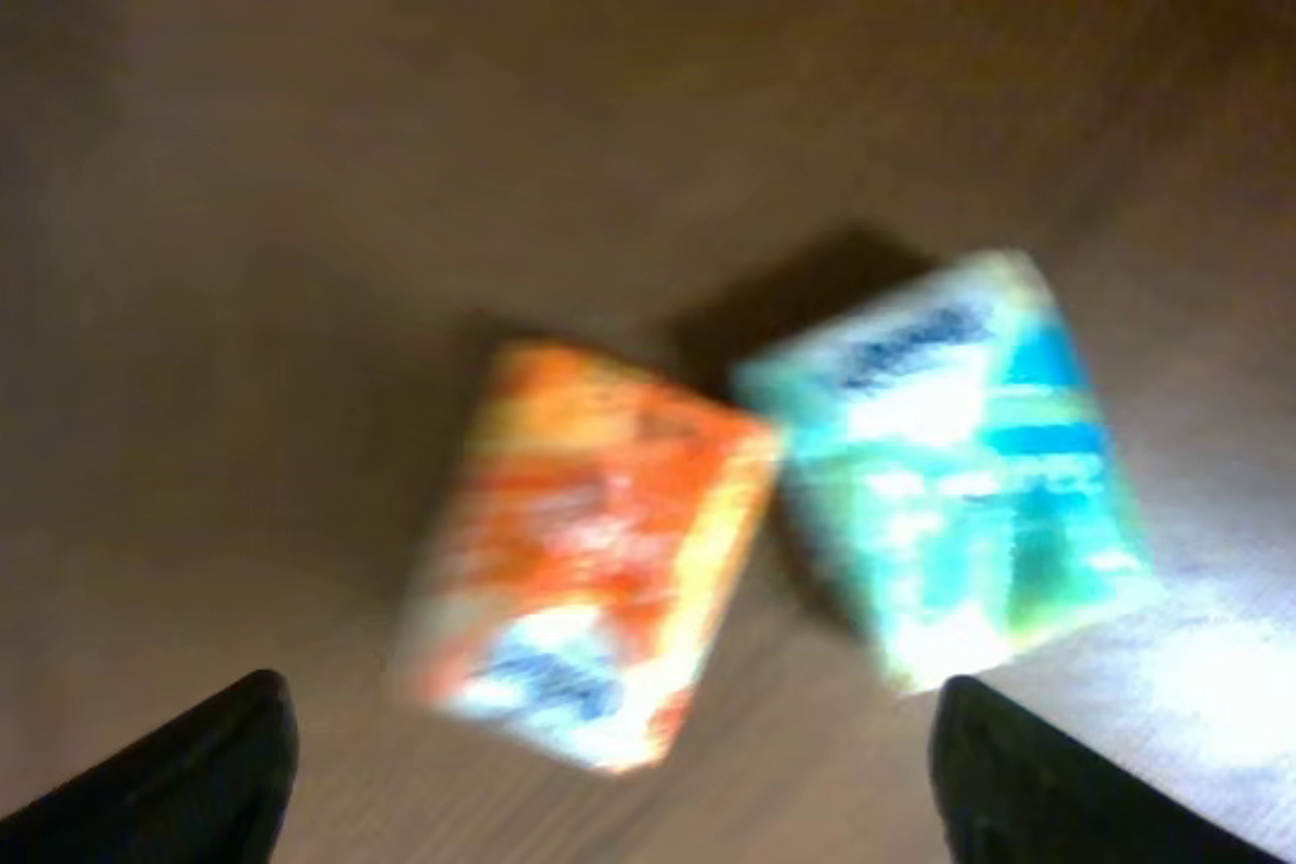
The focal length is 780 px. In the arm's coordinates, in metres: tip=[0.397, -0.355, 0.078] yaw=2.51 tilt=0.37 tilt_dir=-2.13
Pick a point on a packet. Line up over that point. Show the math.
Packet: at (582, 567)
Going straight down, the gripper lands at: (618, 579)
Error right in the image ≈ -0.007 m
Error up in the image ≈ 0.002 m
Image right, in the arm's axes = (cos(yaw), sin(yaw)) = (cos(2.51), sin(2.51)) = (-0.807, 0.590)
Image up, in the arm's axes = (-sin(yaw), cos(yaw)) = (-0.590, -0.807)
Move = error right × image right + error up × image up = -0.007 × (-0.807, 0.590) + 0.002 × (-0.590, -0.807) = (0.004, -0.006) m
New position = tip + move = (0.397, -0.355) + (0.004, -0.006) = (0.401, -0.361) m
Distance to move = √(0.004² + (-0.006)²) = 0.007 m
Lined up before the move (within 0.02 m)? 0.007 < 0.02, so yes
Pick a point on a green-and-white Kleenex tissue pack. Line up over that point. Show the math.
Green-and-white Kleenex tissue pack: at (961, 505)
Going straight down, the gripper lands at: (618, 579)
Error right in the image ≈ 0.069 m
Error up in the image ≈ 0.017 m
Image right, in the arm's axes = (cos(yaw), sin(yaw)) = (cos(2.51), sin(2.51)) = (-0.807, 0.590)
Image up, in the arm's axes = (-sin(yaw), cos(yaw)) = (-0.590, -0.807)
Move = error right × image right + error up × image up = 0.069 × (-0.807, 0.590) + 0.017 × (-0.590, -0.807) = (-0.066, 0.027) m
New position = tip + move = (0.397, -0.355) + (-0.066, 0.027) = (0.331, -0.328) m
Distance to move = √((-0.066)² + 0.027²) = 0.071 m
Lined up before the move (within 0.02 m)? 0.071 ≥ 0.02, so no
